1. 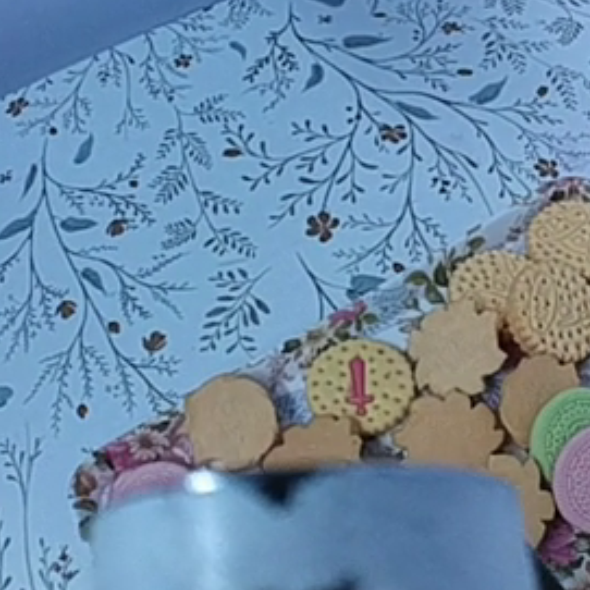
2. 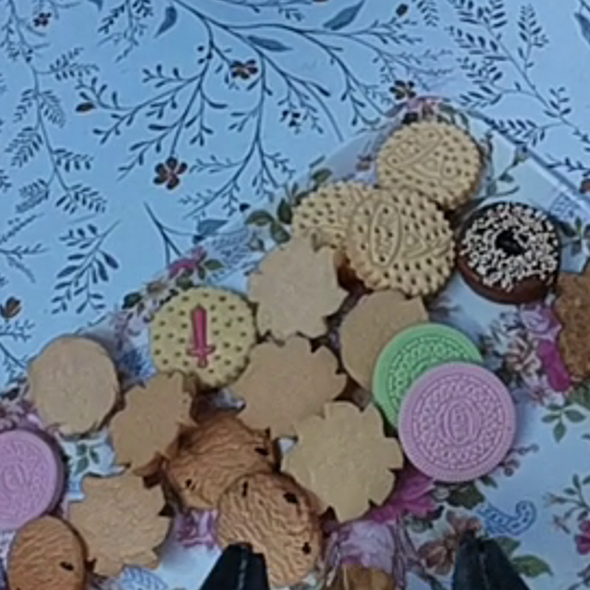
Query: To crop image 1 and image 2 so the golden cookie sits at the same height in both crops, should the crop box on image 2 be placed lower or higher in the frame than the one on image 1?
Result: Higher
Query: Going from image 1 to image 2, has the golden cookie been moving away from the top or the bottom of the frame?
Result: The bottom
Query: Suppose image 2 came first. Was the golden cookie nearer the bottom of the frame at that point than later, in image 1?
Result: No
